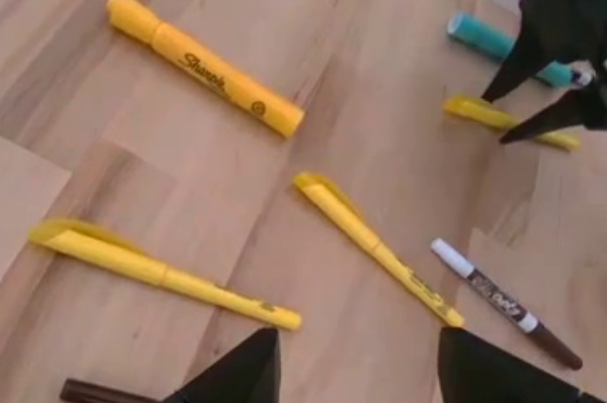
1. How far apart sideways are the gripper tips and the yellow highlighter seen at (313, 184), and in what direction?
0.5 inches to the left
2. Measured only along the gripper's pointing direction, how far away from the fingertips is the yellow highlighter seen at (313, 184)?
Roughly 8.1 inches
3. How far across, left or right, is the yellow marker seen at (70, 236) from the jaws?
4.9 inches to the left
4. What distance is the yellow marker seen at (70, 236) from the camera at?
Roughly 9.4 inches
